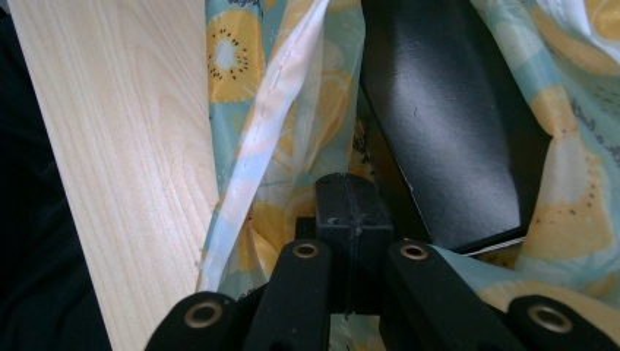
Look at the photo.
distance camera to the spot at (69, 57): 20.0 cm
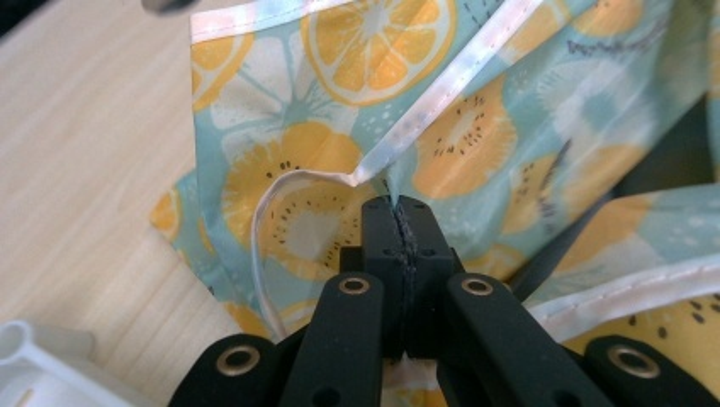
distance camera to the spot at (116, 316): 18.0 cm
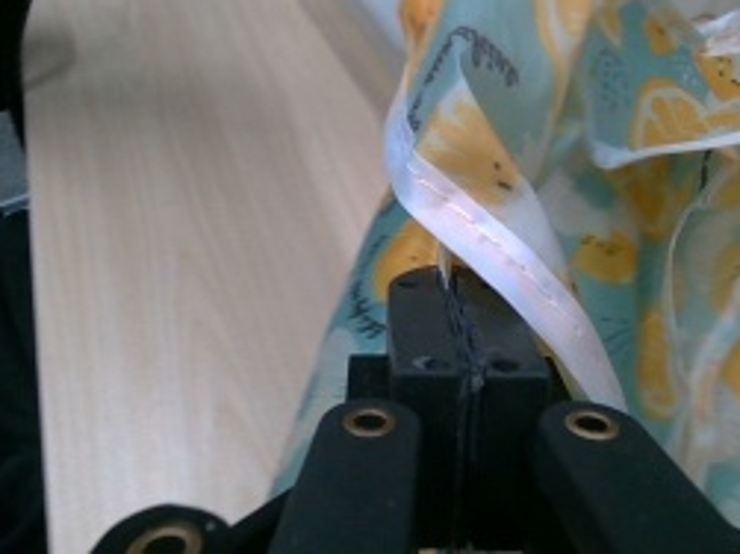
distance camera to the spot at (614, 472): 6.1 cm
